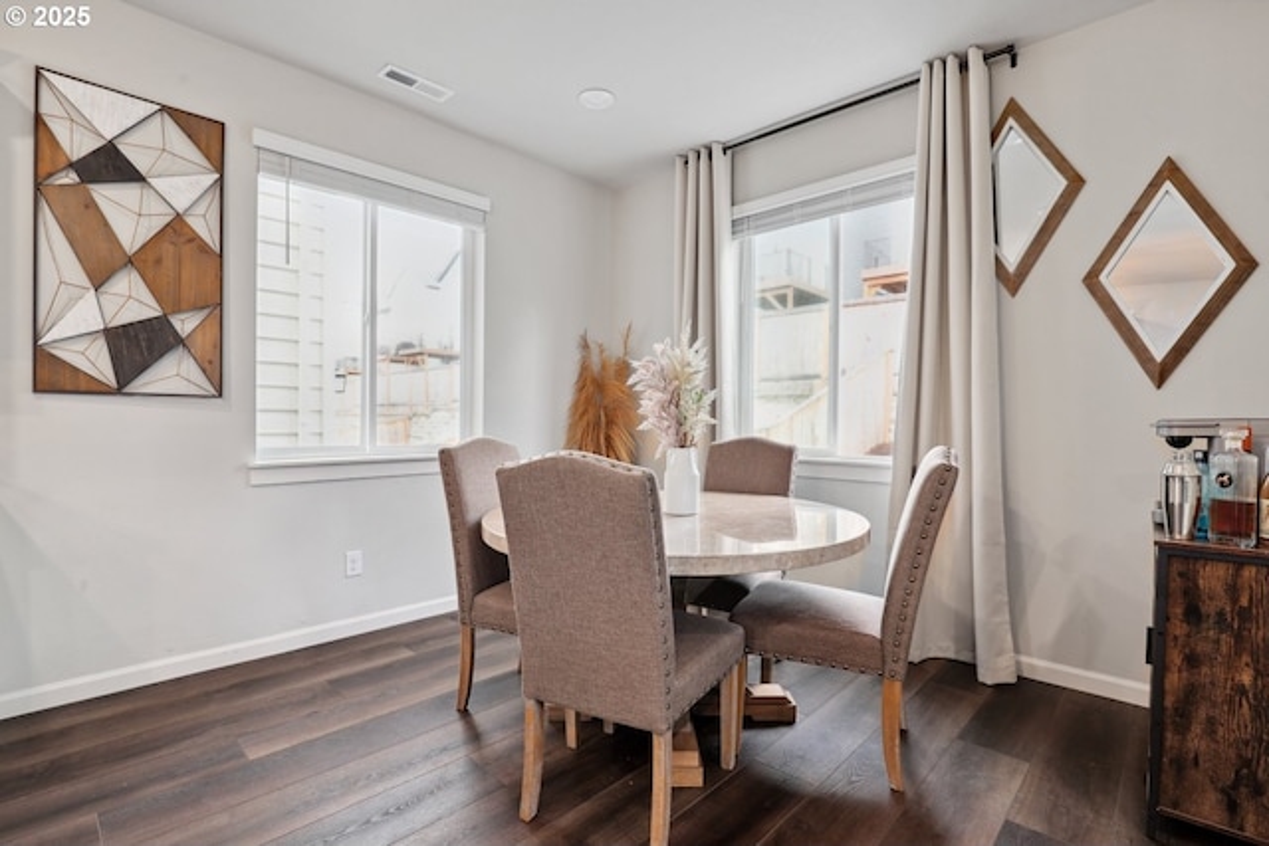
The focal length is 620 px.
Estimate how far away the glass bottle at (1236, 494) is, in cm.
160.3
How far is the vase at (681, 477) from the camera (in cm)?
215.2
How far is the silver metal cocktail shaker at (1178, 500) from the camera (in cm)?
168.2
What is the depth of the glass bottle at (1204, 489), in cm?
167.4
